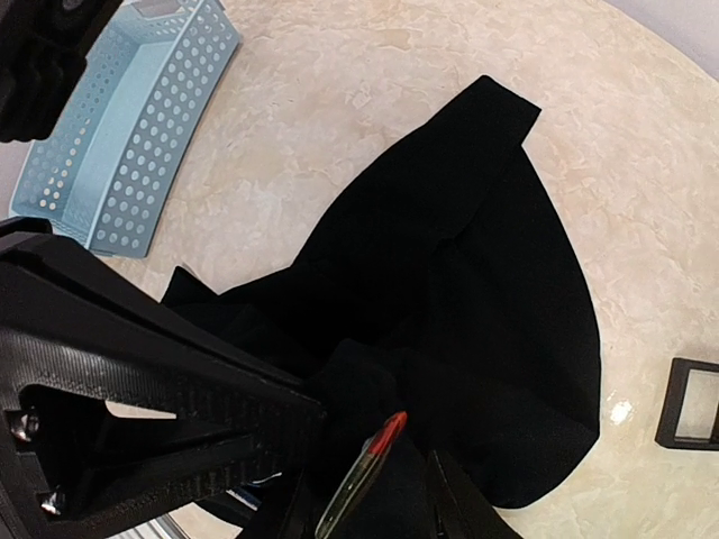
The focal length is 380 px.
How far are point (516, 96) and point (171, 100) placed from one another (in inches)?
12.16

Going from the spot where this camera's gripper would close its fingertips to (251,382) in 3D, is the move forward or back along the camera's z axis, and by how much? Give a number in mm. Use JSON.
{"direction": "back", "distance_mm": 23}

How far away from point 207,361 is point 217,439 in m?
0.025

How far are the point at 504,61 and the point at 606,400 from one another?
29.7cm

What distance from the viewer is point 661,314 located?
235 mm

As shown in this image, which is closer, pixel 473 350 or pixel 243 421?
pixel 243 421

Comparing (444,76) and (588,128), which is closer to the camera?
(588,128)

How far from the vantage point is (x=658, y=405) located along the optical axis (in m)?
0.224

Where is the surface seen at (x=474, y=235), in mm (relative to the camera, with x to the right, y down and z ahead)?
(81, -25, 267)

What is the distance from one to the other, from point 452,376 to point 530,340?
6.3 cm

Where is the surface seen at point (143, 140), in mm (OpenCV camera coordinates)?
(-197, -116, 292)

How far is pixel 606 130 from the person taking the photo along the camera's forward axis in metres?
0.265

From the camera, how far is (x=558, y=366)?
23.8 cm

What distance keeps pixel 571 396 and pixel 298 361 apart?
199mm

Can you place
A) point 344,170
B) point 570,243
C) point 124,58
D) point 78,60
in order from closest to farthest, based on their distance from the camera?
point 78,60 → point 570,243 → point 344,170 → point 124,58

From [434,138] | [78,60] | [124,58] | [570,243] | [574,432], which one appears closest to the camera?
[78,60]

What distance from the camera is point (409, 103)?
1.007ft

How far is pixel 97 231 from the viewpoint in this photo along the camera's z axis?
0.272m

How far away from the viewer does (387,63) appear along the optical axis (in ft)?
1.046

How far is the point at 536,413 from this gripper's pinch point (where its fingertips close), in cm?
16.7

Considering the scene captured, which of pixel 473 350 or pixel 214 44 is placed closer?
pixel 473 350

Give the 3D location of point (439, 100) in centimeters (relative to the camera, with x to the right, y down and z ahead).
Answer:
(6.6, -14.5, 30.1)

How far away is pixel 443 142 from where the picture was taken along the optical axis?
282mm

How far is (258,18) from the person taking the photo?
36.8 cm

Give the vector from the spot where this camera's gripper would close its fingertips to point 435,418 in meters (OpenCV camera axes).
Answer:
(0.045, 0.041, 0.134)

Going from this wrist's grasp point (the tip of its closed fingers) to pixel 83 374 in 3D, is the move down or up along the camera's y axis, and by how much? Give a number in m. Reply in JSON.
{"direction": "up", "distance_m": 0.036}

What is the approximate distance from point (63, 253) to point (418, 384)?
0.211 metres
